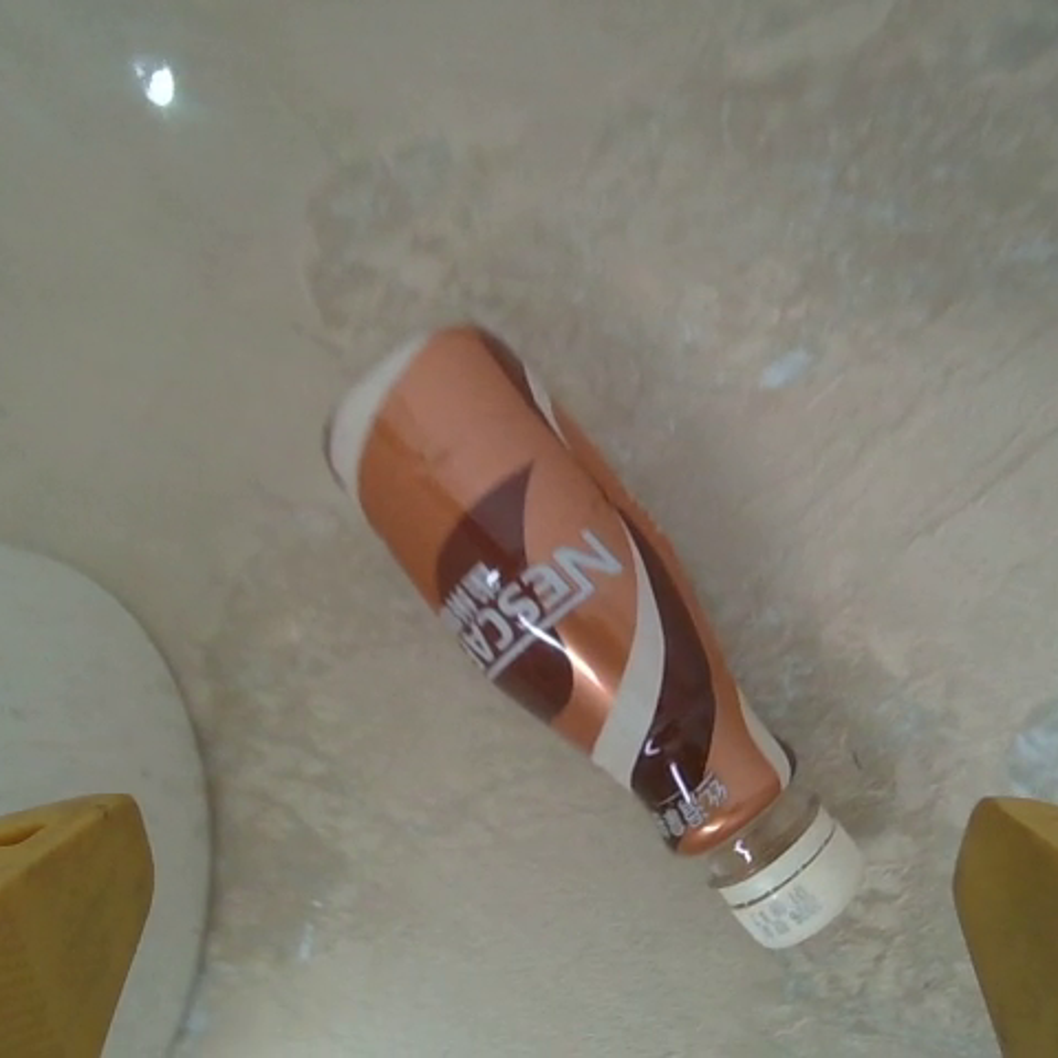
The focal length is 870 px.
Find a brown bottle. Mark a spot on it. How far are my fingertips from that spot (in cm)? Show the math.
Where the fingertips would meet: at (552, 836), depth ≈ 9.4 cm
Brown bottle: at (563, 609), depth ≈ 19.3 cm
Ahead = object depth - fingertip depth = 19.3 - 9.4 = 9.9 cm
Right of the fingertips ≈ 0.3 cm
Down from the fingertips ≈ -1.5 cm
Distance = √(ahead² + right² + down²) = √(9.9² + 0.3² + (-1.5)²) = 10.0 cm
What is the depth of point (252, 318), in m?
0.306
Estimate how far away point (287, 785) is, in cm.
26.6
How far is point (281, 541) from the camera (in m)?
0.284
